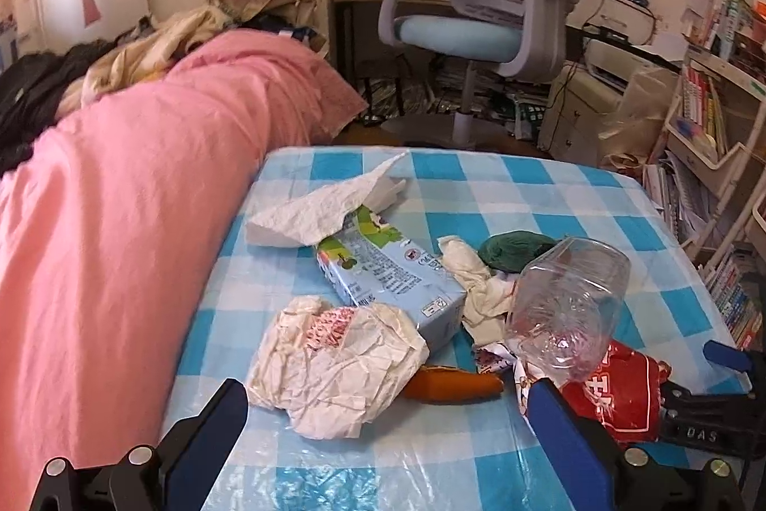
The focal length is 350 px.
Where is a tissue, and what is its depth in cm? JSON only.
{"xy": [320, 211], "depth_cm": 24.9}
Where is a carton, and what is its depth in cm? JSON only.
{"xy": [394, 279], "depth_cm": 21.9}
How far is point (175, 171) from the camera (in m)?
0.284
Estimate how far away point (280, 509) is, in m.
0.155
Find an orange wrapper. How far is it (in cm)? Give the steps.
Location: (453, 385)
Endpoints: (451, 404), (453, 367)
Span in pixels = sqrt((453 - 451)**2 + (404 - 367)**2) = 37 px
Actual span ~ 2.2 cm
Depth = focal length * actual span / span in pixels = 350 * 2.2 / 37 = 20.8 cm
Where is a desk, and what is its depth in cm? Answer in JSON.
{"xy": [501, 494], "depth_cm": 16.4}
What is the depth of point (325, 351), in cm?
17.8
